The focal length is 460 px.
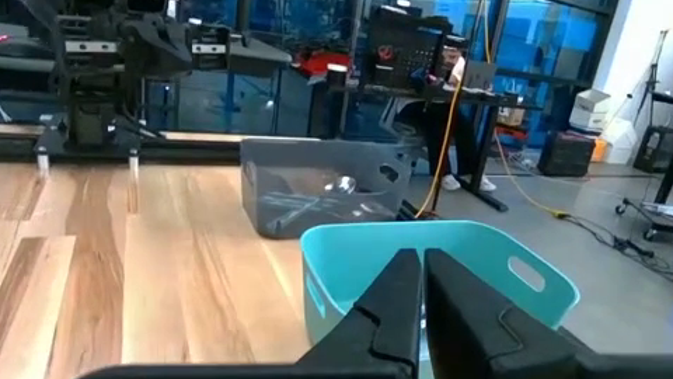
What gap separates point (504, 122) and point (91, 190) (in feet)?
13.380

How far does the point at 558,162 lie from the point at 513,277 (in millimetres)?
4197

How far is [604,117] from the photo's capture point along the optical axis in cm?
479.5

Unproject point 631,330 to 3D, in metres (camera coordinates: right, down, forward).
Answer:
(1.354, 0.647, 1.950)

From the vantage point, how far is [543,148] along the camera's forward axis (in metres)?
4.250

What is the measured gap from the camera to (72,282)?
40.7cm

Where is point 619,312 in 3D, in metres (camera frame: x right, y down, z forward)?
(1.376, 0.598, 2.078)

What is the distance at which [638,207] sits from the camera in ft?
10.530

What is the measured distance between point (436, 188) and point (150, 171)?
2.428 meters

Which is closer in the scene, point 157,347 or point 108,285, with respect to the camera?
point 157,347

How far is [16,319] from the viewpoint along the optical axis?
357 mm

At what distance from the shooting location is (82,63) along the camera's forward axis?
1.605 feet

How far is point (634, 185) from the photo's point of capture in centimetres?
429.2

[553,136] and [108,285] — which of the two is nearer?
[108,285]

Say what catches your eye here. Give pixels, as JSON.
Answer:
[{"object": "teal bin", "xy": [484, 274]}]

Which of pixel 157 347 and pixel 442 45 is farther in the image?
pixel 442 45

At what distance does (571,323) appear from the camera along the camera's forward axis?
6.389 feet

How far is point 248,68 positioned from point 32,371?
2.937 ft
